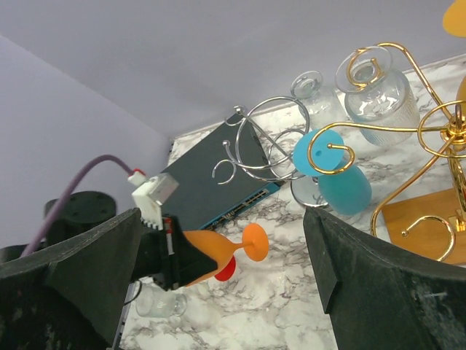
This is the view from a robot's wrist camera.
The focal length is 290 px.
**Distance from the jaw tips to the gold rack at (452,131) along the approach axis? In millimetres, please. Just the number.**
99

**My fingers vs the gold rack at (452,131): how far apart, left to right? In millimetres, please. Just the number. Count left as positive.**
-188

